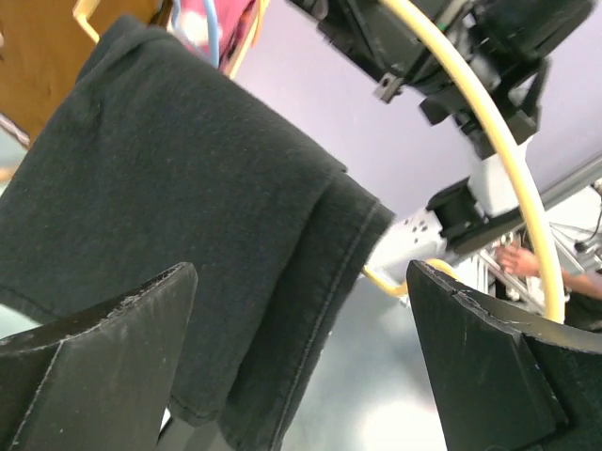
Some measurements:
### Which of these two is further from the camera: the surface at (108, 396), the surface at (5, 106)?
The surface at (5, 106) is more distant.

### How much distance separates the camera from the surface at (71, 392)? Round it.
It's about 7 centimeters away.

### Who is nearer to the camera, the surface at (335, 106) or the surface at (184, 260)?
The surface at (184, 260) is in front.

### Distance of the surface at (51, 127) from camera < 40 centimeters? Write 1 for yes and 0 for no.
1

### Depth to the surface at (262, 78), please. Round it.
Its depth is about 78 centimeters.

